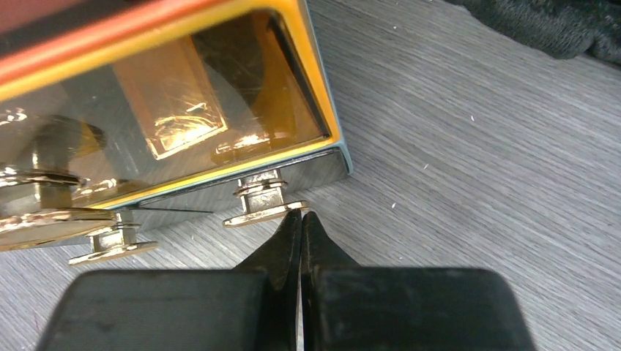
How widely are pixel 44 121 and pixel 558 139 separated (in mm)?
206

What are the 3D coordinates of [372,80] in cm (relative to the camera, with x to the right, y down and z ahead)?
(3.8, -5.8, 18.3)

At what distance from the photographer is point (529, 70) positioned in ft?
0.546

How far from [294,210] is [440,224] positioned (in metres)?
0.080

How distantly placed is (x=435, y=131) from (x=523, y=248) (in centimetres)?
7.3

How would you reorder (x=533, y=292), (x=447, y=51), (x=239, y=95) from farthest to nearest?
1. (x=447, y=51)
2. (x=533, y=292)
3. (x=239, y=95)

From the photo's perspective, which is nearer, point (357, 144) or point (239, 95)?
point (239, 95)

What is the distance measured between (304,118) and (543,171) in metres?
0.139

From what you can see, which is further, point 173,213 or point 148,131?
point 173,213

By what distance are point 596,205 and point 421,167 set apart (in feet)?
0.274

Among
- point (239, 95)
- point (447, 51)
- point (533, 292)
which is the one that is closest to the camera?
point (239, 95)

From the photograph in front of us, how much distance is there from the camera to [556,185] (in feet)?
0.515

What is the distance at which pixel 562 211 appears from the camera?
155mm

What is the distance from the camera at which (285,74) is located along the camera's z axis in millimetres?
70

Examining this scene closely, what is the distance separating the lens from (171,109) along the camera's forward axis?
7.2cm

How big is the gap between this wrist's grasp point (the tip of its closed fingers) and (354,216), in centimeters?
3.9

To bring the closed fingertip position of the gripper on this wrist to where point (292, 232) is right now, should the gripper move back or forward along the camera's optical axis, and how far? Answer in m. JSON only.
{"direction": "back", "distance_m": 0.038}

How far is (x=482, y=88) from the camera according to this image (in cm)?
17.0

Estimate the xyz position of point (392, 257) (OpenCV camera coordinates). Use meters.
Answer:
(0.046, 0.042, 0.168)

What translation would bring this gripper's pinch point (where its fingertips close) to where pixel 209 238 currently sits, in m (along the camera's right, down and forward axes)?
(-0.055, 0.018, 0.040)

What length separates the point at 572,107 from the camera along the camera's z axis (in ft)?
0.526

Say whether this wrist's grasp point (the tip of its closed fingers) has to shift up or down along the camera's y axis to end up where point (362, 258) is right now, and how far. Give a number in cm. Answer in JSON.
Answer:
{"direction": "down", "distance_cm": 2.5}

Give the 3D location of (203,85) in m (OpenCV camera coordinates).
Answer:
(-0.022, -0.020, 0.067)

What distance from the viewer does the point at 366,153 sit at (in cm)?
17.8

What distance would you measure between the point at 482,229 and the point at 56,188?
17.6 centimetres

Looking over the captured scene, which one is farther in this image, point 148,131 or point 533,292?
point 533,292

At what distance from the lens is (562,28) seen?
5.88 inches
